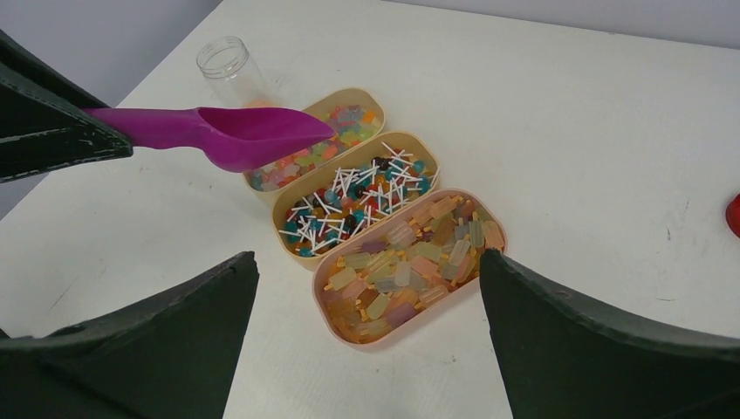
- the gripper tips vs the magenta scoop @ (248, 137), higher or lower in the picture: lower
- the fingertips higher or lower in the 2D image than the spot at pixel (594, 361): higher
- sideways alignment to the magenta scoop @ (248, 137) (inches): left by 4
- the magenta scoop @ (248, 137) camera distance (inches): 12
